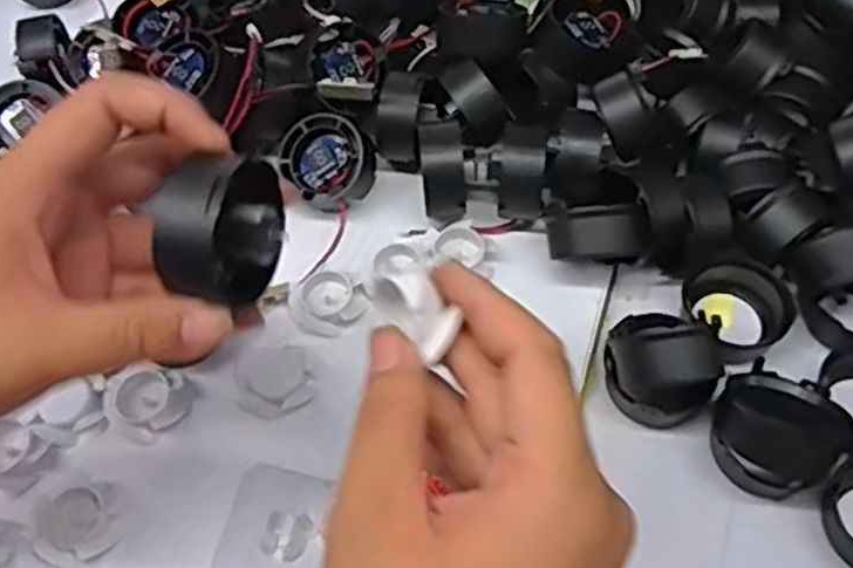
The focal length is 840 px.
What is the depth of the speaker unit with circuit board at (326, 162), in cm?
49.3
